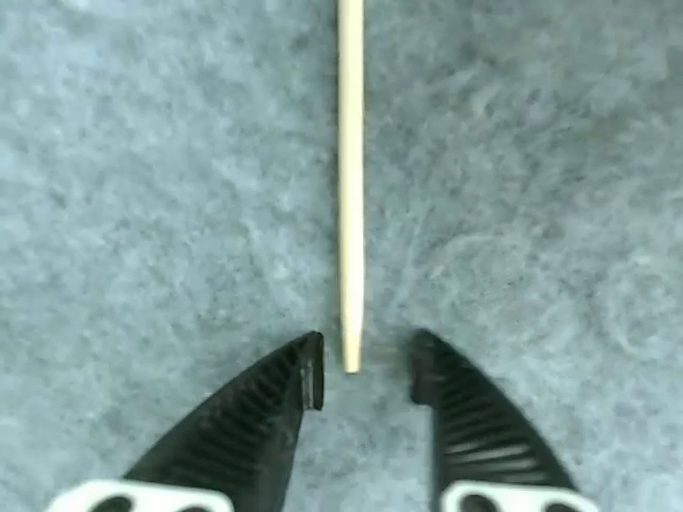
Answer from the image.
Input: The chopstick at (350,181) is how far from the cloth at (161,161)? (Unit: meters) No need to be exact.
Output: 0.05 meters
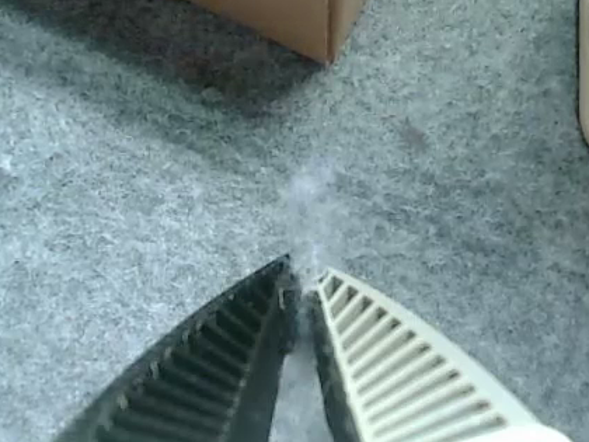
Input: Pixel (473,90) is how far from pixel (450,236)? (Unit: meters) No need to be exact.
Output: 0.05 meters
